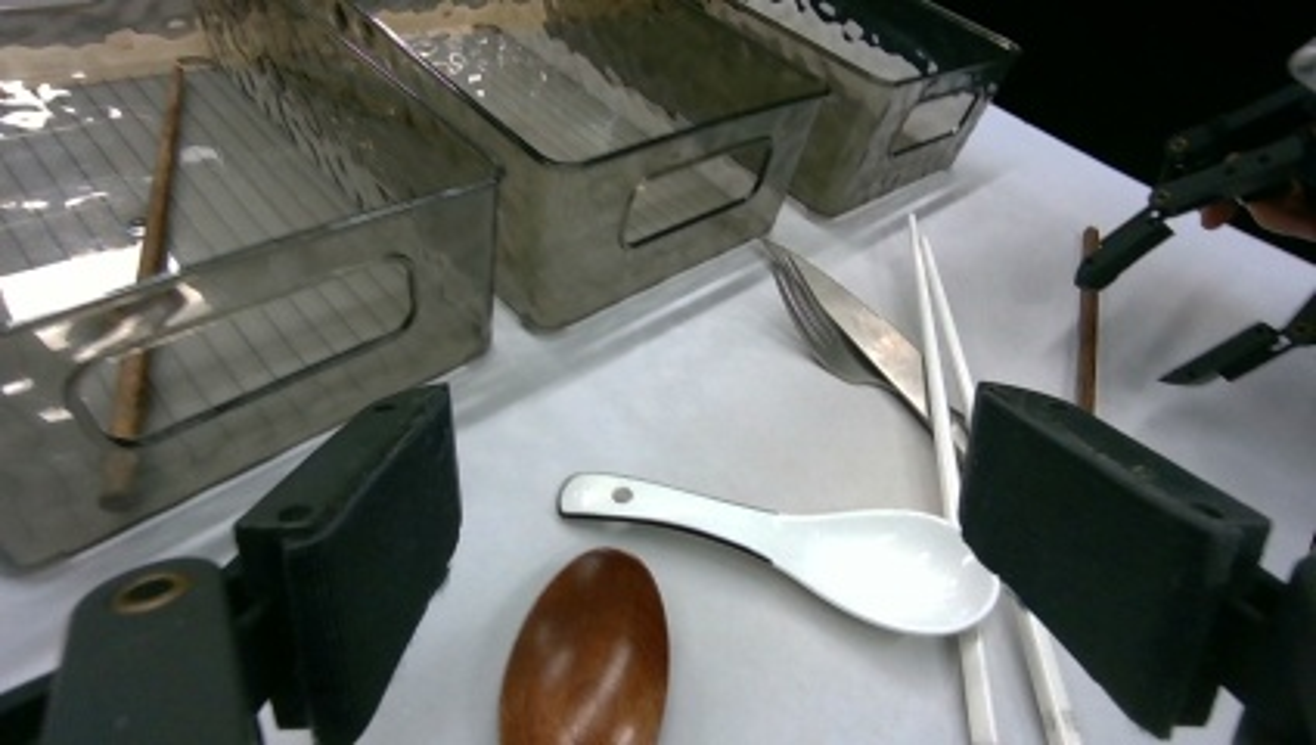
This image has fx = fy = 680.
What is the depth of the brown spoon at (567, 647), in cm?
17.4
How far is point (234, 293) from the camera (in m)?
0.16
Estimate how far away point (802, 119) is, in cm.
28.9
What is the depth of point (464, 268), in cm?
21.0
